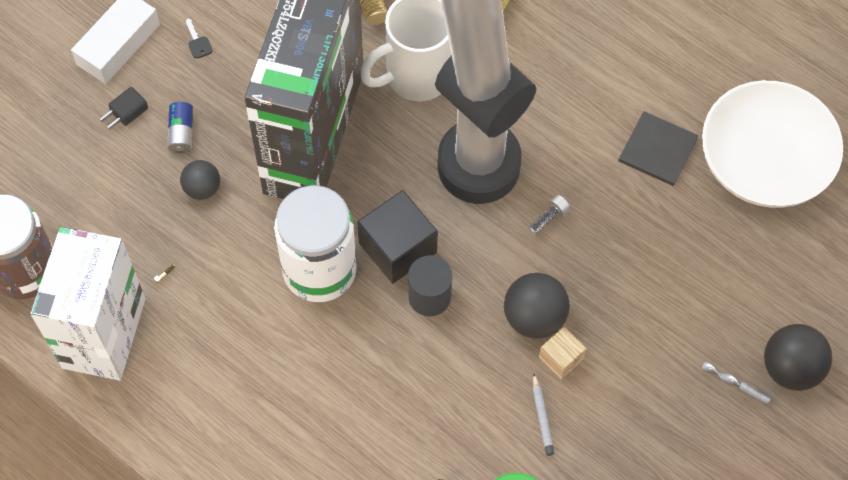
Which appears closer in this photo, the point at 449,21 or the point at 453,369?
the point at 449,21

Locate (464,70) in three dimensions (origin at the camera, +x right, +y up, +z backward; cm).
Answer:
(3.7, 15.6, -150.7)

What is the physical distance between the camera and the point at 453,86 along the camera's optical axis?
5.183 feet

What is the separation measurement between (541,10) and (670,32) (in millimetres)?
146

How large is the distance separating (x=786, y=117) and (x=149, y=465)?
30.22 inches

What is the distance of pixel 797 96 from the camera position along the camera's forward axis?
1762 mm

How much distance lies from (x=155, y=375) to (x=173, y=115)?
286 mm

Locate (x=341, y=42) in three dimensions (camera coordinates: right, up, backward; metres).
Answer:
(-0.082, 0.195, -1.625)

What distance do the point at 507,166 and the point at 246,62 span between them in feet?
1.049

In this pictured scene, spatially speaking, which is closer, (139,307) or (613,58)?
(139,307)

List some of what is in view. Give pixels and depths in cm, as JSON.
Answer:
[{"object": "bolt", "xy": [554, 210], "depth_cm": 172.3}, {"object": "cube", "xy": [562, 352], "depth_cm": 164.2}]

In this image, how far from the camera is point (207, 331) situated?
1.683 meters

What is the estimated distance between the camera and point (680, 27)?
183.3 centimetres

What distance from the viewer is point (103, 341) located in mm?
1564

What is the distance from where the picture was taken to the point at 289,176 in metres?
1.686

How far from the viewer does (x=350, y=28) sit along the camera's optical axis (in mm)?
1656

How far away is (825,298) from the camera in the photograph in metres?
1.703

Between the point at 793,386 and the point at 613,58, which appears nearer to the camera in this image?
the point at 793,386
